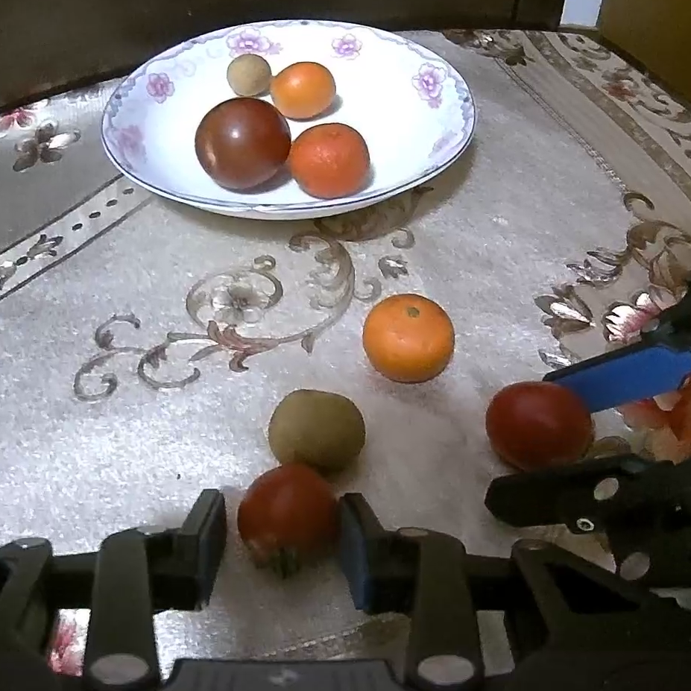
(1) Suppose a bug flipped the camera feed horizontally. Would the red tomato at (539, 425) then show up to the right or left of the small tan round fruit at (315, 428)?
Solution: left
(2) Suppose the red tomato at (539, 425) got nudged directly away from the small tan round fruit at (315, 428). Would it move to the left or right in the image?
Solution: right
